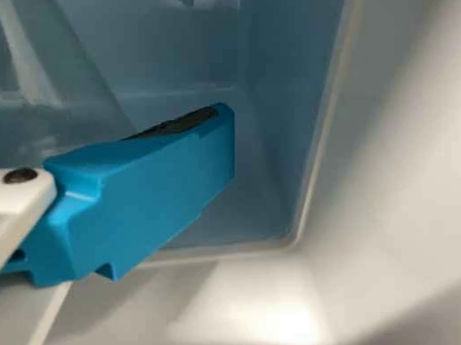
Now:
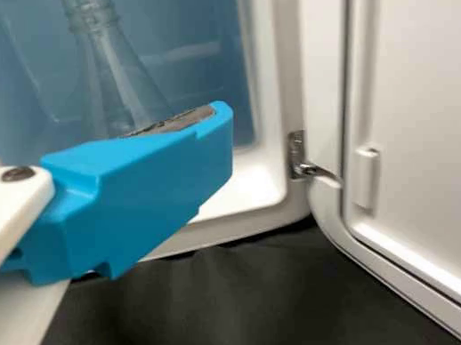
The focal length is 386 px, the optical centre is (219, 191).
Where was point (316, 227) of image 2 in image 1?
out of view
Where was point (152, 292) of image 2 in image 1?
out of view
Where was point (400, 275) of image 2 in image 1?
out of view
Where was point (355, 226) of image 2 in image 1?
out of view
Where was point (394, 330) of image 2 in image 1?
out of view
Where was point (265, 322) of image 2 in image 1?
out of view
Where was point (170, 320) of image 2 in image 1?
out of view
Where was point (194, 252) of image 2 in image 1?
out of view
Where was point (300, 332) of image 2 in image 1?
out of view
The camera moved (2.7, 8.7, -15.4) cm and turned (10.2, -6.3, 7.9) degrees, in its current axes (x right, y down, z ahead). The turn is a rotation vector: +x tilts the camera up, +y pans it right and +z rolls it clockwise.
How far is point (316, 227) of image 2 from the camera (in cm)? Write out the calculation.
Match in image 1: out of view, so can't triangulate
Estimated depth ≈ 27.9 cm
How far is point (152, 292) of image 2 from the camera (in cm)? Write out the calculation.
Match in image 1: out of view, so can't triangulate
Estimated depth ≈ 25.7 cm
